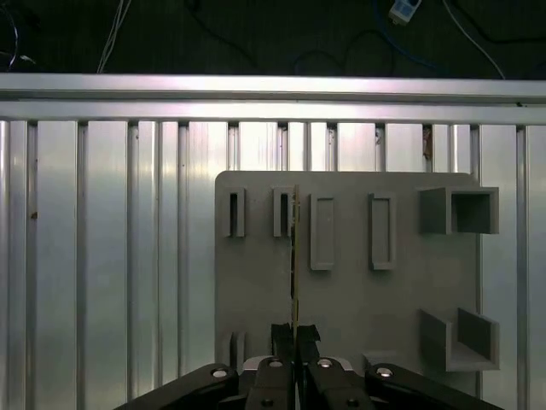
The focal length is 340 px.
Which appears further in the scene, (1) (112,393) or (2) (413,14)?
(2) (413,14)

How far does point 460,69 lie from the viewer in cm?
113.4

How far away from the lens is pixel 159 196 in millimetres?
269

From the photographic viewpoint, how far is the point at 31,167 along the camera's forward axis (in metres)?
0.269

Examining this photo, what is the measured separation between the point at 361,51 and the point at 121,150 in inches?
41.73

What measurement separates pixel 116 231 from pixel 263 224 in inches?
4.60

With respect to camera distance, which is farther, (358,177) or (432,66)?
(432,66)

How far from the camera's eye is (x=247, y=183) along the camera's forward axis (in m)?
0.262

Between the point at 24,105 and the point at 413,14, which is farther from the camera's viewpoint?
the point at 413,14

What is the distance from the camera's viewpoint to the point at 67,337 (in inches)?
10.40

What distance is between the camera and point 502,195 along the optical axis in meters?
0.277

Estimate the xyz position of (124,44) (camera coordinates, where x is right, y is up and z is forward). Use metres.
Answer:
(-0.486, 0.540, 1.099)

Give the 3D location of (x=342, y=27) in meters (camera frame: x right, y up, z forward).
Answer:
(0.232, 0.604, 1.115)

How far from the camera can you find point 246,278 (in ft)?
0.859

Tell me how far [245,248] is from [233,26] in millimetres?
1058

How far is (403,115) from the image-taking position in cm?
27.4

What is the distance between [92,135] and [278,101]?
152 millimetres
